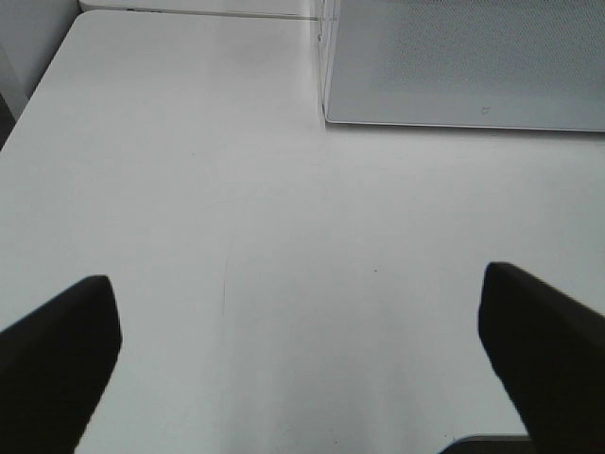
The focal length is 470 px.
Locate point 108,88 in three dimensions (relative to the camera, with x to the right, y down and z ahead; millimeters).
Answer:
(-234, -143, 571)

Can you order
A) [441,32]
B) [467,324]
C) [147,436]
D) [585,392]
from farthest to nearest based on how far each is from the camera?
[441,32], [467,324], [147,436], [585,392]

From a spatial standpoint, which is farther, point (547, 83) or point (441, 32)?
point (547, 83)

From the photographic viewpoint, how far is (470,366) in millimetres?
366

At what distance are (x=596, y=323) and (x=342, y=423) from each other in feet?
0.92

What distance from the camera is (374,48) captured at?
1.511 feet

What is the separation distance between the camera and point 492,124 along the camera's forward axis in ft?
1.75

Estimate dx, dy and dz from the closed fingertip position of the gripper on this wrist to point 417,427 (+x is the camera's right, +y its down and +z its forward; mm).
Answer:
(83, 125, 214)

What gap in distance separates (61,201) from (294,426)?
302 millimetres

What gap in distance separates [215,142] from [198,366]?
9.93 inches

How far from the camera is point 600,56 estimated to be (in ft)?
1.54

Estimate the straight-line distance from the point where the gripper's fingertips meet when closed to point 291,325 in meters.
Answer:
0.27

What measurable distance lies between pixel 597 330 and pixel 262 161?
1.421 feet

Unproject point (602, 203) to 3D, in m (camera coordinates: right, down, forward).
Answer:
(0.309, -0.003, 0.482)

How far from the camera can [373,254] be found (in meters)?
0.43

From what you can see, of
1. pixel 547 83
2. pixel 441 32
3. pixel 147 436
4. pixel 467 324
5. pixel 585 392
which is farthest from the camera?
pixel 547 83

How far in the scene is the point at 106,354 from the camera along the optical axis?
0.11m

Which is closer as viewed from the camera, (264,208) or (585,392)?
(585,392)

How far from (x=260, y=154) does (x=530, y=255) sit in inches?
11.26

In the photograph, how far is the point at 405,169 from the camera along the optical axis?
502 mm

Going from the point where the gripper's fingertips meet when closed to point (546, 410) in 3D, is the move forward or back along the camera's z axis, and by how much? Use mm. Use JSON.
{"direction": "back", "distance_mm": 25}

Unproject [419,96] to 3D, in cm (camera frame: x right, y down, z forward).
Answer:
(12.8, -11.9, 50.5)

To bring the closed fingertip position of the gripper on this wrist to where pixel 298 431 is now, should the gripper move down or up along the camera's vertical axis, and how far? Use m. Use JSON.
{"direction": "down", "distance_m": 0.126}

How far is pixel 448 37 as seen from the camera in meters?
0.45

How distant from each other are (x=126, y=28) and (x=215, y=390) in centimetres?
52.8

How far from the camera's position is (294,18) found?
0.70 meters

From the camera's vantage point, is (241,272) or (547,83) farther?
(547,83)
